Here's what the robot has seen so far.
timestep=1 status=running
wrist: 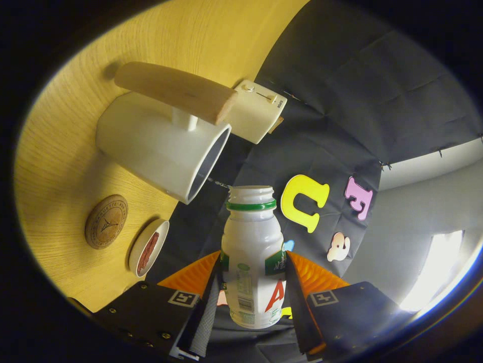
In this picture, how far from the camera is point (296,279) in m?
Around 0.089 m.
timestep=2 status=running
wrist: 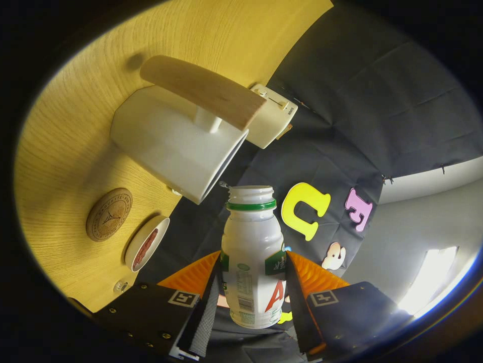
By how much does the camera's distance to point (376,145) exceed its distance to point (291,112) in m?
Roughly 0.315 m farther from the camera.
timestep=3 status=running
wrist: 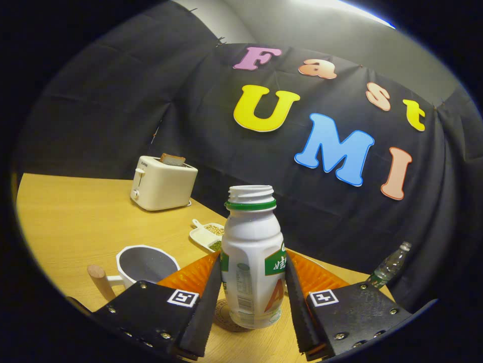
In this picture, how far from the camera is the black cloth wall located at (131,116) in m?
That's 0.587 m.
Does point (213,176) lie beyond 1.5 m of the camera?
No.
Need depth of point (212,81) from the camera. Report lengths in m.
It's about 0.763 m away.
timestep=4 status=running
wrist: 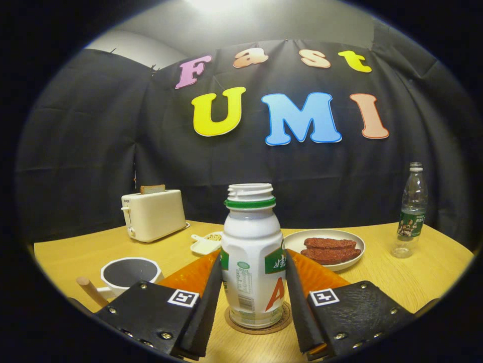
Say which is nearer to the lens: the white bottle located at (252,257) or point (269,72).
The white bottle located at (252,257) is nearer.
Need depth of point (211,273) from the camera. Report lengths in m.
Approximately 0.098 m.
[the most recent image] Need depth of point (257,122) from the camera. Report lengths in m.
I'd say 0.668 m.
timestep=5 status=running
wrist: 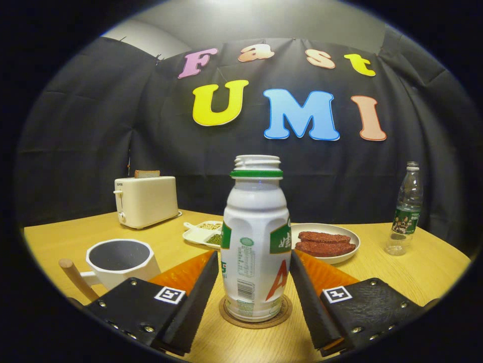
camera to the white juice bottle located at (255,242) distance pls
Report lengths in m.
Its depth is about 0.097 m.
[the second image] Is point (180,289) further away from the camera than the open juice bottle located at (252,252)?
No.
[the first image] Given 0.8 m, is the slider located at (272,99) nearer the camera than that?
Yes.
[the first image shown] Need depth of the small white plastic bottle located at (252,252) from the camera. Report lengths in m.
Close to 0.102 m.
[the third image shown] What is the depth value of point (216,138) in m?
Approximately 0.755 m.
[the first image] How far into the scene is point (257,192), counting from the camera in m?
It's 0.110 m away.
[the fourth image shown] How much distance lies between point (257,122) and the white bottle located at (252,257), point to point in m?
Somewhere around 0.672 m.
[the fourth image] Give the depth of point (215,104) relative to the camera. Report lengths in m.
Depth: 0.724 m.
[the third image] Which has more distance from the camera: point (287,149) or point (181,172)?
Point (287,149).
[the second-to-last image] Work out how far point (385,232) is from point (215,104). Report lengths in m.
Just about 0.891 m.
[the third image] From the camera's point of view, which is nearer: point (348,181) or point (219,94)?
Point (348,181) is closer.
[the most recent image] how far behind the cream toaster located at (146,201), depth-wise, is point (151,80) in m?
Point (151,80) sits 0.356 m further back.
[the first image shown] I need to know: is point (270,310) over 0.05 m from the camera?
Yes.
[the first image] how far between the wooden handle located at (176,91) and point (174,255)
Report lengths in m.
Close to 0.803 m.
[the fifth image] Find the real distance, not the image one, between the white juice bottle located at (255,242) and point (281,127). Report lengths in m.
Somewhere around 0.637 m.
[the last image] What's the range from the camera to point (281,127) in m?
Close to 0.637 m.
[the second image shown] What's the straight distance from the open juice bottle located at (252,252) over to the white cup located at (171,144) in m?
It's about 0.093 m.
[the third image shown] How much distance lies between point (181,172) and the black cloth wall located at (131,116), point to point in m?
Around 0.482 m.
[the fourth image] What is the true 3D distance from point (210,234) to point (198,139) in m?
0.524 m
